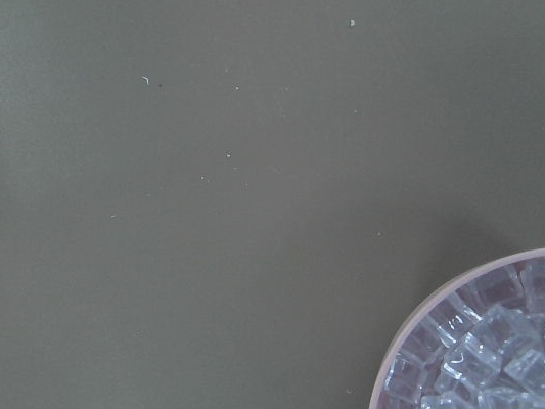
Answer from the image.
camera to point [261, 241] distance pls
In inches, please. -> 13.5 in
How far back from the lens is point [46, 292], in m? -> 0.360 m
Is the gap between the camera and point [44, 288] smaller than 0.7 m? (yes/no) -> yes
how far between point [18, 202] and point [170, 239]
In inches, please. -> 4.9 in
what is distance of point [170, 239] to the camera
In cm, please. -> 35.0 cm
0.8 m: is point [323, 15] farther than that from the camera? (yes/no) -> no
